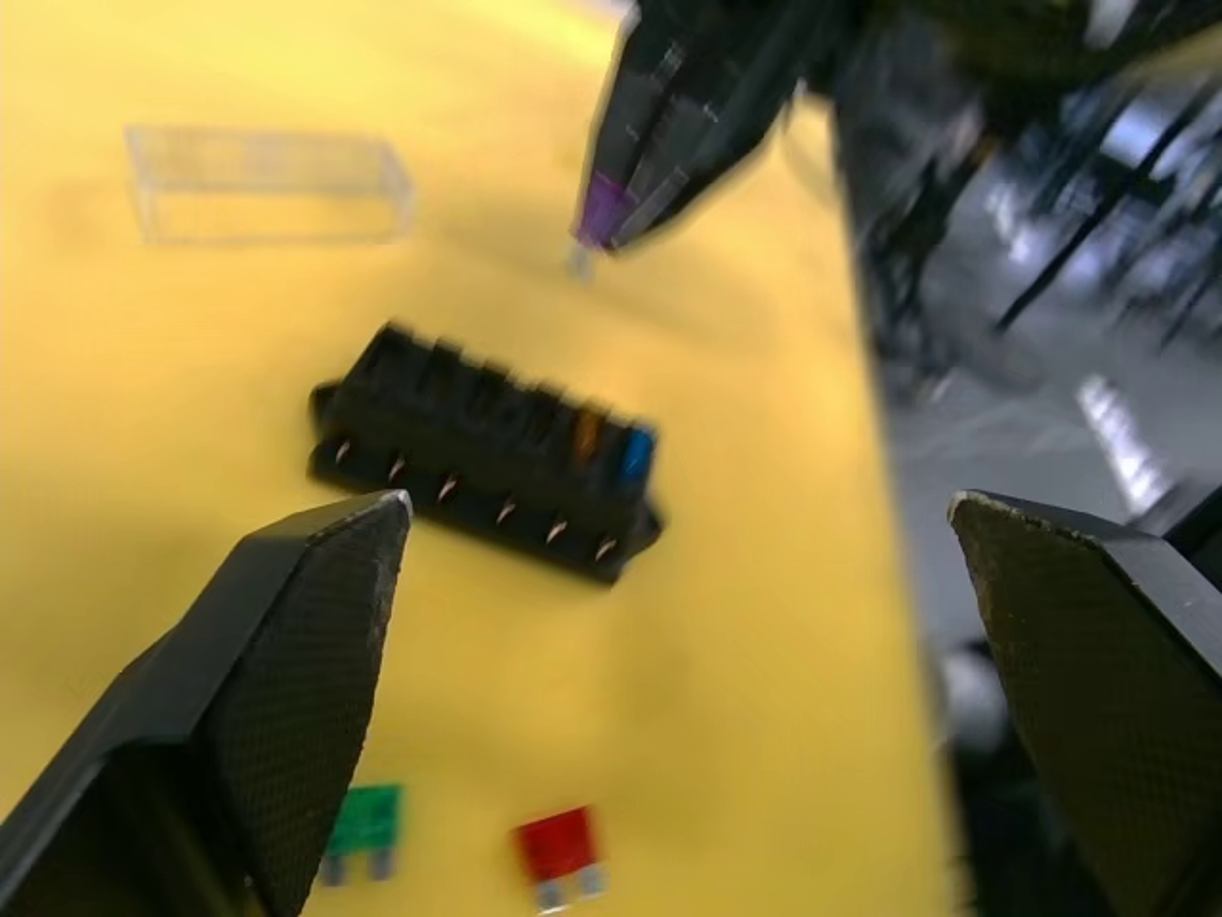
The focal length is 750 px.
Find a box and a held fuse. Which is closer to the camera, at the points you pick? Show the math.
Box: pixel (485, 453), depth ≈ 20.0 cm
Held fuse: pixel (602, 213), depth ≈ 14.1 cm
Compare the depths: 14.1 < 20.0
Closer to the camera: held fuse
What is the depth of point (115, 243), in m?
0.25
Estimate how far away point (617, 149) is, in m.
0.14
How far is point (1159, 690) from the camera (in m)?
0.06
